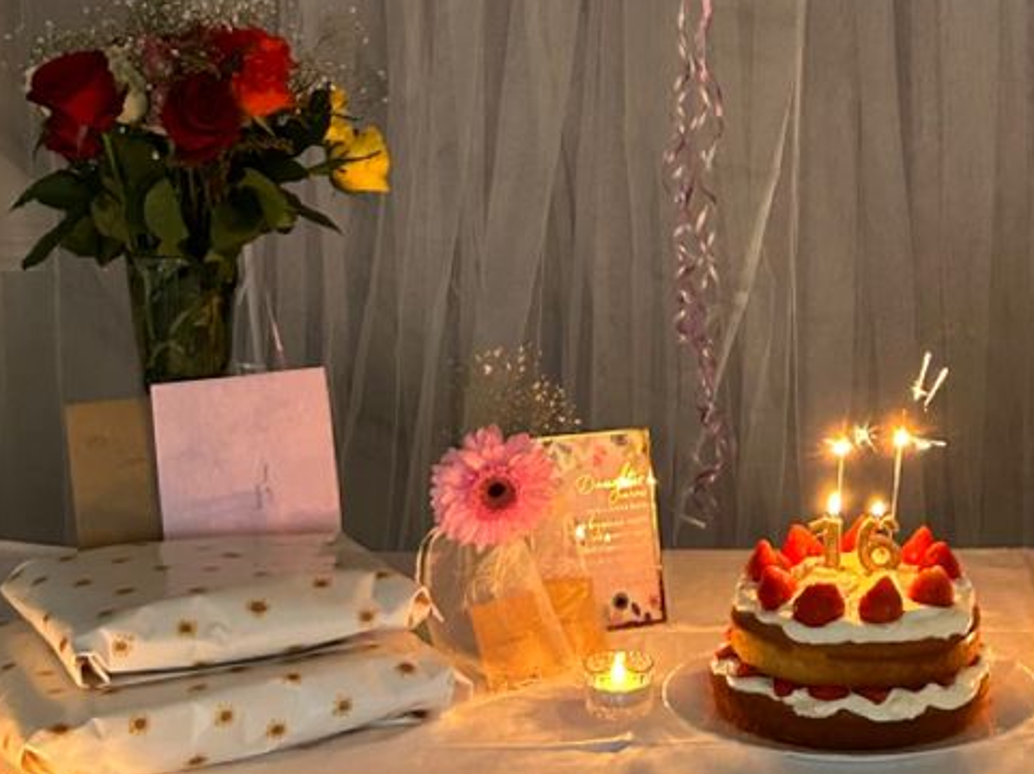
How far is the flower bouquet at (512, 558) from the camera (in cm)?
149.9
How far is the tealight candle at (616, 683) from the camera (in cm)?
143.1
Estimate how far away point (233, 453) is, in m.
1.530
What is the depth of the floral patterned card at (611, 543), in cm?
157.3
